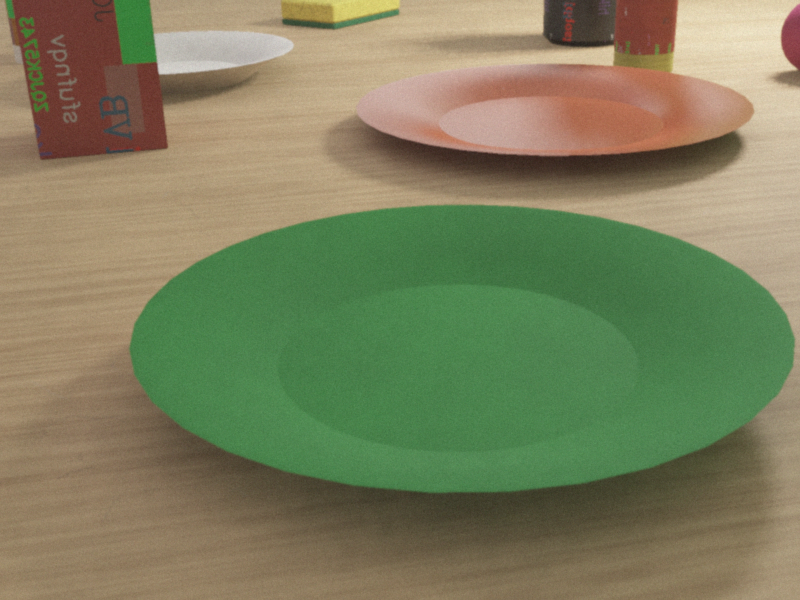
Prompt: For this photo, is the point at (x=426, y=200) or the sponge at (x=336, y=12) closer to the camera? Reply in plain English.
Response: For the point at (x=426, y=200) versus the sponge at (x=336, y=12), closer to the camera is the point at (x=426, y=200).

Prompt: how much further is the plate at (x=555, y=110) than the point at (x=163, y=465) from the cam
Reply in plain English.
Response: From the camera, the plate at (x=555, y=110) is more distant than the point at (x=163, y=465) by 36 cm.

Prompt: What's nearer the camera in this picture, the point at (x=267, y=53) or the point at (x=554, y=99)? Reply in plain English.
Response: In this photo, of the point at (x=267, y=53) and the point at (x=554, y=99), the one closer to the camera is the point at (x=554, y=99).

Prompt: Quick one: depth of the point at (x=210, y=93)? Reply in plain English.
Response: From where the picture was taken, the point at (x=210, y=93) is about 74 cm away.

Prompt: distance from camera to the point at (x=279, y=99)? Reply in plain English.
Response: Relative to the camera, the point at (x=279, y=99) sits at a depth of 71 cm.

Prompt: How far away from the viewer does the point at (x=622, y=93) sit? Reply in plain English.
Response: The point at (x=622, y=93) has a depth from the camera of 67 cm.

